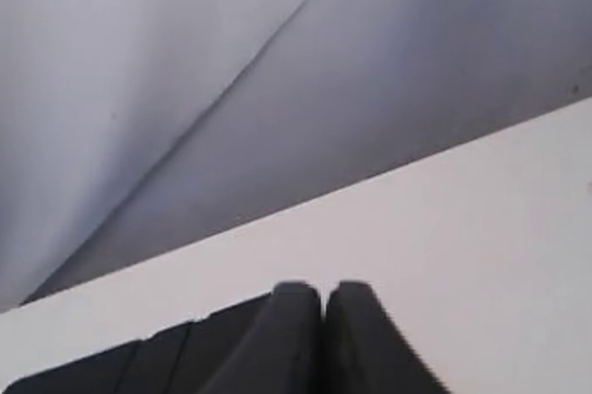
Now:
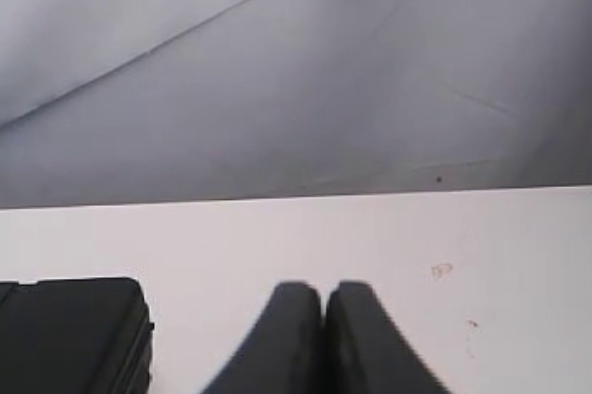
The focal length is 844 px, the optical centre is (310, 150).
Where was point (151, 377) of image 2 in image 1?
hidden
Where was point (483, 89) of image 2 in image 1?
out of view
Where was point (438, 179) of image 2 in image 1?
[576, 86]
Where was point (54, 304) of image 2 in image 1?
[228, 332]
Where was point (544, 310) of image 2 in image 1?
out of view
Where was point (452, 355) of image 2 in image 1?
out of view
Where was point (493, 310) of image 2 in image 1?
out of view
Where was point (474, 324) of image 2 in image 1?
out of view
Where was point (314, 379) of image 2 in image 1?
on the gripper
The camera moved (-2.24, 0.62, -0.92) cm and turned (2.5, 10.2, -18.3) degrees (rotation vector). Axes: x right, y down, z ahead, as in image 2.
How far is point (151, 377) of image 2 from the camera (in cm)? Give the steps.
In image 1: hidden, so can't triangulate
Depth ≈ 50.9 cm
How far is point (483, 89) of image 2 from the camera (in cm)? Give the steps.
In image 1: out of view, so can't triangulate
Depth ≈ 93.8 cm
